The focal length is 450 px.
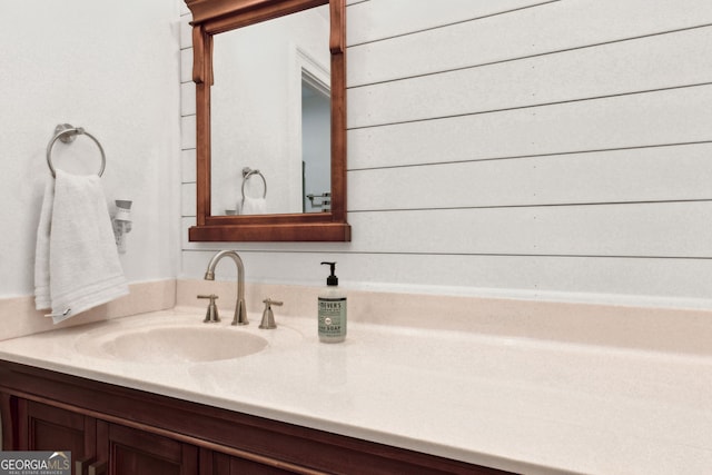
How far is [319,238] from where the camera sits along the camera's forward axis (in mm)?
1259

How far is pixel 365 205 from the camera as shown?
4.06ft

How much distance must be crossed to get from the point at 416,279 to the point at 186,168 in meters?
0.88

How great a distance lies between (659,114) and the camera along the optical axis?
3.10ft

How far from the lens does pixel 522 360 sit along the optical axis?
907 millimetres

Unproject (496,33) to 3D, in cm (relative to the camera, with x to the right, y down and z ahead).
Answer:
(34, -49, 108)

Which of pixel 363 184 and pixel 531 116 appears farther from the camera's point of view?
pixel 363 184

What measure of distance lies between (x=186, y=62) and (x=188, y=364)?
1.09 m

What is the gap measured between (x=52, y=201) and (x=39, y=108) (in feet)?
0.79

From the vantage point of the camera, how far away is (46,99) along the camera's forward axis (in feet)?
3.80

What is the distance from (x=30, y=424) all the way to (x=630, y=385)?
1219mm

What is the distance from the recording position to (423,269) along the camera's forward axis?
1.17 metres

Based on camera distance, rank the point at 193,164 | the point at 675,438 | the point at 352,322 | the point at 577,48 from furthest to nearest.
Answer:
the point at 193,164 > the point at 352,322 > the point at 577,48 > the point at 675,438

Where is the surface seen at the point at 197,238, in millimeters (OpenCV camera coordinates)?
(-516, 4, 1463)

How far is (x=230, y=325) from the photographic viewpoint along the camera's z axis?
1.26m

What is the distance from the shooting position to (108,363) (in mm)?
901

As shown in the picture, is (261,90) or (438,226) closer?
(438,226)

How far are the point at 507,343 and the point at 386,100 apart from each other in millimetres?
689

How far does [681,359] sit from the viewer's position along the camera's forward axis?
0.91 meters

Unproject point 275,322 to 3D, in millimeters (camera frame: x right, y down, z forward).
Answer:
(-224, 235, 1249)

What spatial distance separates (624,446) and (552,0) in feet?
3.09

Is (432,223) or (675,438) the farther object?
(432,223)

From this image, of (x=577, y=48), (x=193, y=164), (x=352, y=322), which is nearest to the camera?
(x=577, y=48)
